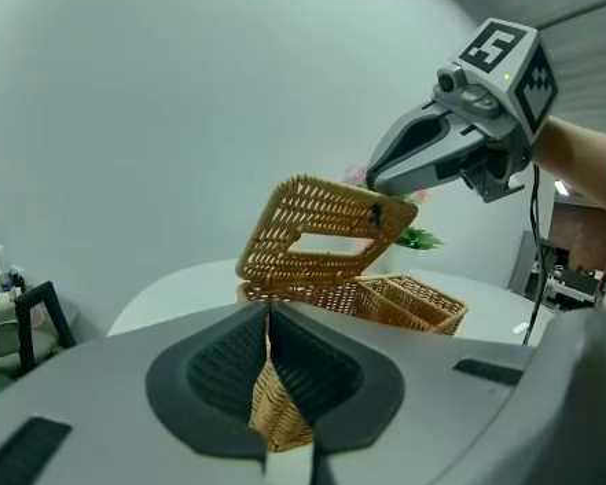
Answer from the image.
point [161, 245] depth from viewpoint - 531 mm
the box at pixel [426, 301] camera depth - 294 mm
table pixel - [180, 298]
